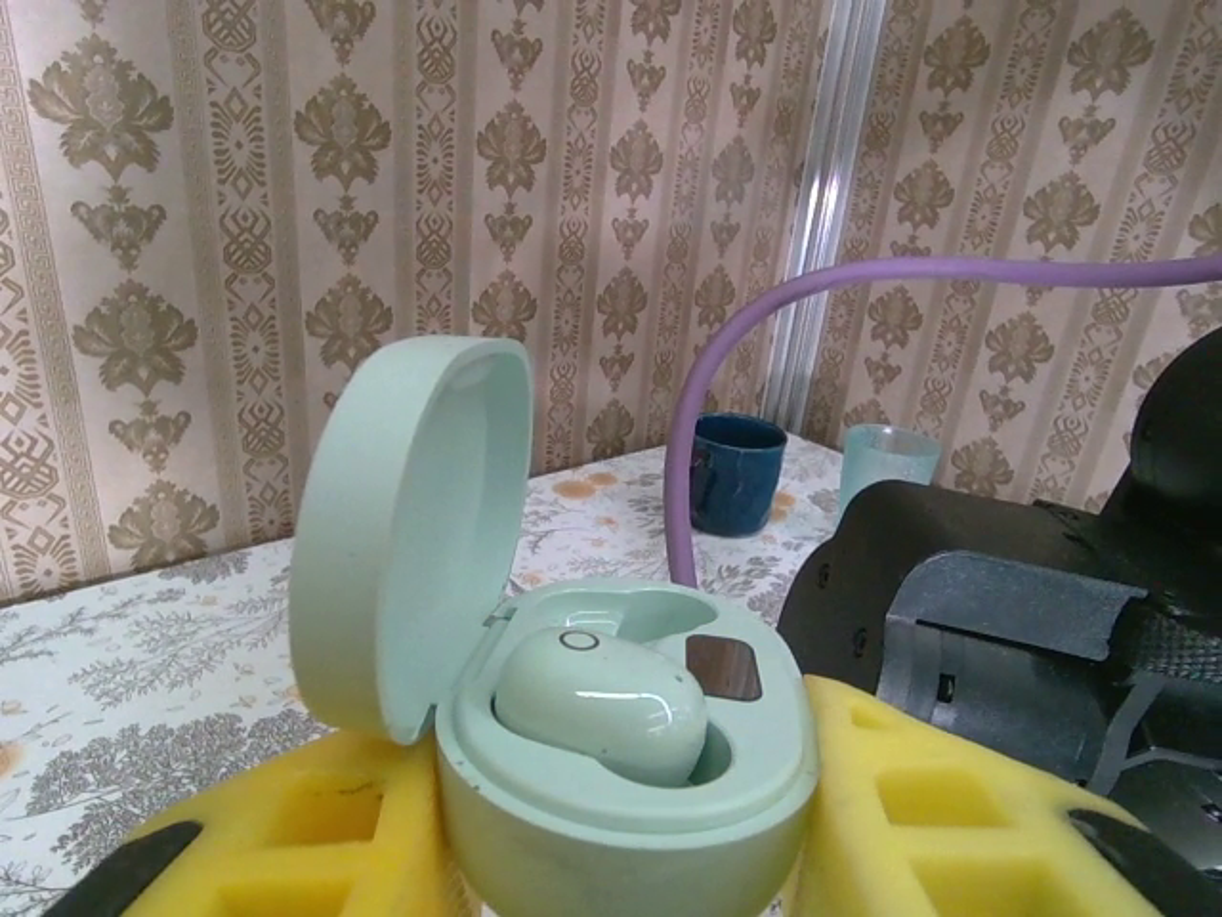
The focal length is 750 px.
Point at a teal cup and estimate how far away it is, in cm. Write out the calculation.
Pixel: (881, 453)
Opposite edges: (842, 469), (934, 469)
Span in the image = 934 - 842 = 92 px
True span: about 7.3 cm
Depth = focal length * true span / span in the image = 750 * 7.3 / 92 = 59.5 cm
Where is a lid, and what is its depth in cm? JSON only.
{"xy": [443, 440], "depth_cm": 8.2}
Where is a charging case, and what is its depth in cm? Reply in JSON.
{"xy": [405, 631], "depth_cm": 7.1}
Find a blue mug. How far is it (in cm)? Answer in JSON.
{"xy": [739, 467], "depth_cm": 61.6}
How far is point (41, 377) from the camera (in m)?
0.449
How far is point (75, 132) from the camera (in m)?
0.421
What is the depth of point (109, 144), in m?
0.433
